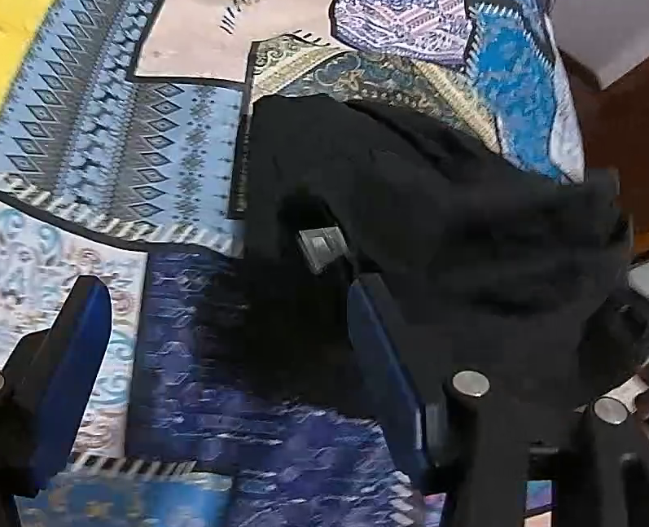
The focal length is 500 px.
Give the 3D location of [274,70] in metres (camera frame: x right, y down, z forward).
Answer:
(-0.037, -0.150, 0.368)

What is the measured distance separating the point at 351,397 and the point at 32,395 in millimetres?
234

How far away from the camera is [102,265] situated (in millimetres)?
289

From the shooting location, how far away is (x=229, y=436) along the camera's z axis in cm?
28.8

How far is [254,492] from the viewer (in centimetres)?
27.9

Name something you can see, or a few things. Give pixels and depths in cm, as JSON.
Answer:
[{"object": "bedspread", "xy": [150, 123], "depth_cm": 34.0}]

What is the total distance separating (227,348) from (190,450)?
67mm

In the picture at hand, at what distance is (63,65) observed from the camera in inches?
11.94

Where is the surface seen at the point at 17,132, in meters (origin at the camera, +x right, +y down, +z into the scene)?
(-0.194, -0.078, 0.266)

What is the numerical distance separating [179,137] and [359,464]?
255 millimetres

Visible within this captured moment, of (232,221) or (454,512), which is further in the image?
(232,221)

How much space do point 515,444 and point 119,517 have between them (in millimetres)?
243

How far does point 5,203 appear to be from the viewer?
0.818 feet

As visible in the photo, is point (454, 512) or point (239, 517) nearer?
point (454, 512)

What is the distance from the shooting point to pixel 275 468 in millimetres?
283

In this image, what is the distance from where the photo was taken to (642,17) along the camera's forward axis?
170.3 cm

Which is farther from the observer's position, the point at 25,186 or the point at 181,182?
the point at 181,182

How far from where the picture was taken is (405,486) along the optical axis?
11.59 inches
